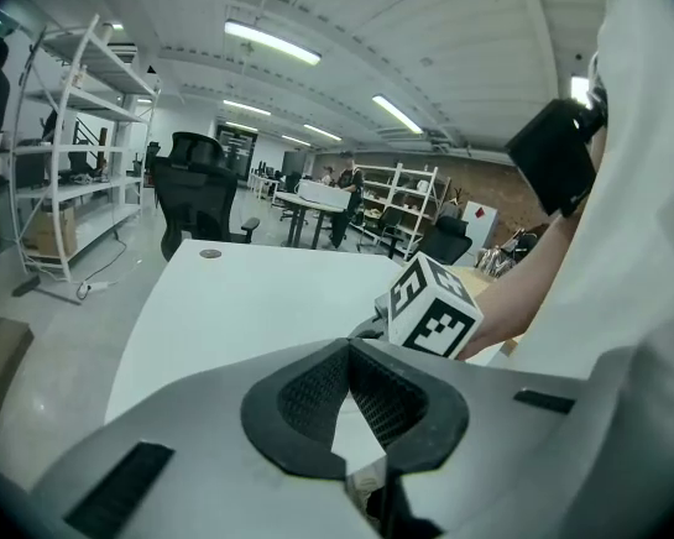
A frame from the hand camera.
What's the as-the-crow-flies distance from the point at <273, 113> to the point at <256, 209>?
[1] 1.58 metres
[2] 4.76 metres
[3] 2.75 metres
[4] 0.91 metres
3
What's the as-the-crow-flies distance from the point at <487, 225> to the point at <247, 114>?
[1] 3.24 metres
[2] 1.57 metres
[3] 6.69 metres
3
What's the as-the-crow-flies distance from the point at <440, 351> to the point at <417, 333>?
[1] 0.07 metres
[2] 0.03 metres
2
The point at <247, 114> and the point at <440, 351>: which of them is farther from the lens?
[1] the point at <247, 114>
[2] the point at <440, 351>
1
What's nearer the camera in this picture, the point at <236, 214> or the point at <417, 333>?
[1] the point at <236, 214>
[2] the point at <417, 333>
2
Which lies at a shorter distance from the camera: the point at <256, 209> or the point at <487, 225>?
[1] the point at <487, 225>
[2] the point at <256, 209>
1
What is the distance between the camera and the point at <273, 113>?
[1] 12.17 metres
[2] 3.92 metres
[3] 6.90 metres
2
